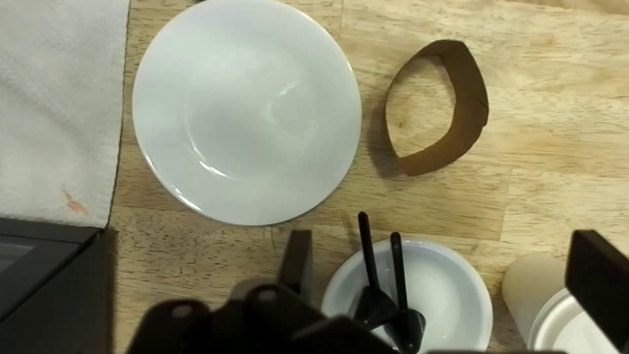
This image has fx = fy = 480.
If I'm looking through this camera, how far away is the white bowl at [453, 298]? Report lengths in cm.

39.2 cm.

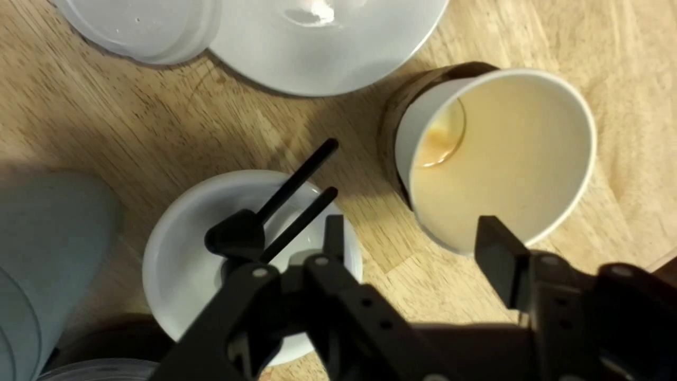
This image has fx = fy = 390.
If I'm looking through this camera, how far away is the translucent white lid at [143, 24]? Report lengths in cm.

20.5 cm.

